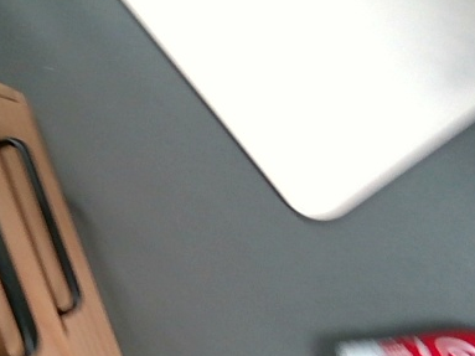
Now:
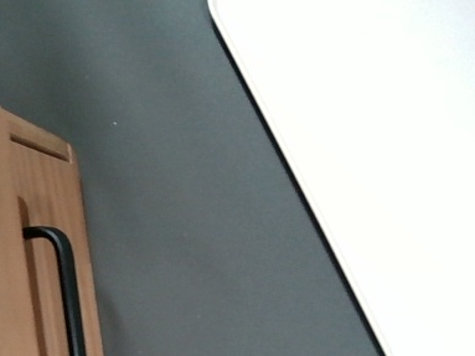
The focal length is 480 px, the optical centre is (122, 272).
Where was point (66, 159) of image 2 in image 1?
[17, 101]
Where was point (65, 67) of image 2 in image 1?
[2, 35]
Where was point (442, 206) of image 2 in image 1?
[291, 69]
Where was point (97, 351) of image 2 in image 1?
[73, 239]
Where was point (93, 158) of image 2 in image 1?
[39, 98]
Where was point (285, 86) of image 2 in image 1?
[163, 9]
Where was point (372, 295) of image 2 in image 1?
[259, 148]
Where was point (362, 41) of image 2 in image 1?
out of view
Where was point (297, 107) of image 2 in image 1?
[175, 23]
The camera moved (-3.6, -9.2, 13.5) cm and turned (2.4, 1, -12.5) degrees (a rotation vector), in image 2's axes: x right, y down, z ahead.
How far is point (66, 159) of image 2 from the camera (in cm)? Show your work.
In image 1: (17, 101)
Lens distortion: small
Without the rotation = (17, 101) rotated by (-2.4, -1, 12.5) degrees = (47, 103)
Parallax in y = 103 - 159 = -56 px
Pixels from centre = 103 - 272 = -169 px
Depth = (focal length * move down - pixels from centre * move ahead) / parallax = (480 * (-9.2) - (-169) * 13.5) / (-56) = (-4416 - (-2281.5)) / (-56) = -2134.5 / (-56) = 38.1 cm
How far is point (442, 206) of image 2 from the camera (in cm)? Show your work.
In image 1: (291, 69)
Lens distortion: small
Without the rotation = (291, 69) rotated by (-2.4, -1, 12.5) degrees = (316, 133)
Parallax in x = 316 - 442 = -126 px
Pixels from centre = 316 - 122 = 194 px
Depth = (focal length * move right - pixels from centre * move ahead) / parallax = (480 * (-3.6) - 194 * 13.5) / (-126) = (-1728 - 2619) / (-126) = -4347 / (-126) = 34.5 cm
